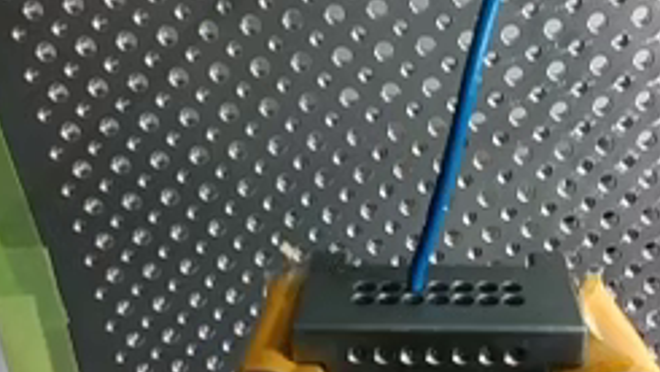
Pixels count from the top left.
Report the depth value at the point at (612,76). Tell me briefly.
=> From where the picture was taken, the point at (612,76) is about 0.370 m away.
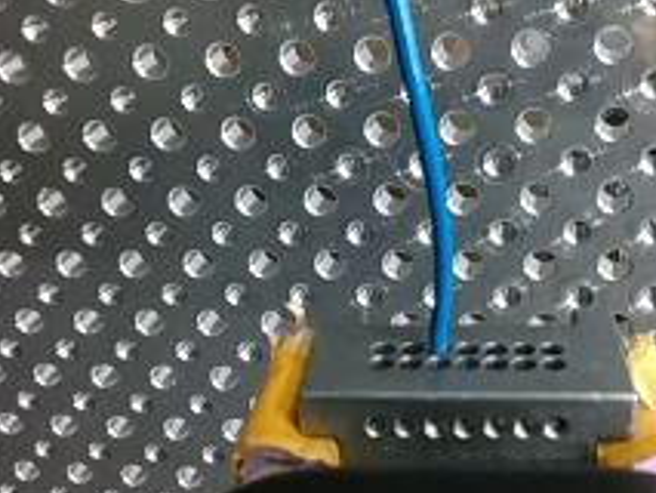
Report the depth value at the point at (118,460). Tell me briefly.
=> From where the picture was taken, the point at (118,460) is about 0.324 m away.
